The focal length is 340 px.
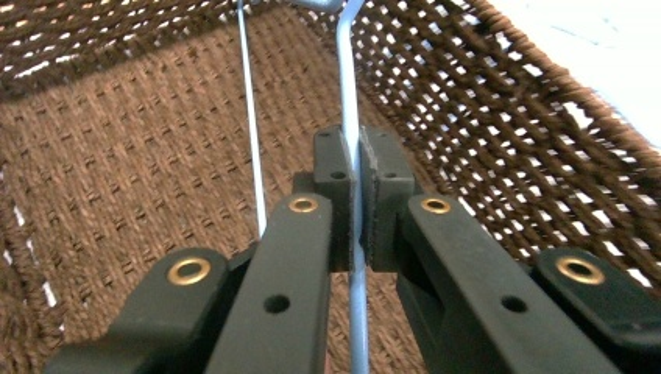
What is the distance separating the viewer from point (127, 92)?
241 mm

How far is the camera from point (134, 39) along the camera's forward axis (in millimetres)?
256

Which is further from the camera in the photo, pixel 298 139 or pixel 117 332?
pixel 298 139

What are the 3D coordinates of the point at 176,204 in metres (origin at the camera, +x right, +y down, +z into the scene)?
(-0.097, 0.011, 0.212)

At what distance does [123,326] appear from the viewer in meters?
0.052

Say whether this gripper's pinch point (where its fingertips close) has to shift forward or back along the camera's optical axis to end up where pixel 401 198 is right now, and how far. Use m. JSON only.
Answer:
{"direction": "back", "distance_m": 0.021}

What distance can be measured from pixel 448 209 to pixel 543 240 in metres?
0.145

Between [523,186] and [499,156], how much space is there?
0.020 m

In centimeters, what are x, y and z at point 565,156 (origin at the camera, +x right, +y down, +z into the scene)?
(10.9, -1.4, 15.6)

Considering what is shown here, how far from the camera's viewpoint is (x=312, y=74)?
27.3cm

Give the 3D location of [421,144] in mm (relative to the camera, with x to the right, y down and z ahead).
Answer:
(66, -31, 244)

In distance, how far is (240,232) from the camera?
211 millimetres

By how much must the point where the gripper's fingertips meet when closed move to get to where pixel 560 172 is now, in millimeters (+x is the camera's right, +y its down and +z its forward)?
(106, -3, 54)

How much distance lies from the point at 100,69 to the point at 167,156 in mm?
91

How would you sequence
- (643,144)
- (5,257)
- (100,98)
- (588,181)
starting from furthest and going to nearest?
1. (100,98)
2. (5,257)
3. (588,181)
4. (643,144)

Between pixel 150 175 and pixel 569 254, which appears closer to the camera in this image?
pixel 569 254

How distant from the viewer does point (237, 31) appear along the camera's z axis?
11.05 inches

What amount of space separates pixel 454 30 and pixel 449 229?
143 millimetres

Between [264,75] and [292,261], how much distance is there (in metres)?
0.232

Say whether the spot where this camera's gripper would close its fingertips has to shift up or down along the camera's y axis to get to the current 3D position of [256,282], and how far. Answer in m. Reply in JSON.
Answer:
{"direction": "down", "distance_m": 0.021}

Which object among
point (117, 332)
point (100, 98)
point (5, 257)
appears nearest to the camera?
point (117, 332)

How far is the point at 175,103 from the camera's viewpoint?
24.3cm

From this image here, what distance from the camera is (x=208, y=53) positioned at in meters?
0.267

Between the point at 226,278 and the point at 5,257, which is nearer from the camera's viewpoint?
the point at 226,278

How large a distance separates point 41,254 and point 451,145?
25.1 centimetres

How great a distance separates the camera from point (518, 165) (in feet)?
0.590

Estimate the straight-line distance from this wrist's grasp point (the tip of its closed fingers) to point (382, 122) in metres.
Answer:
0.165
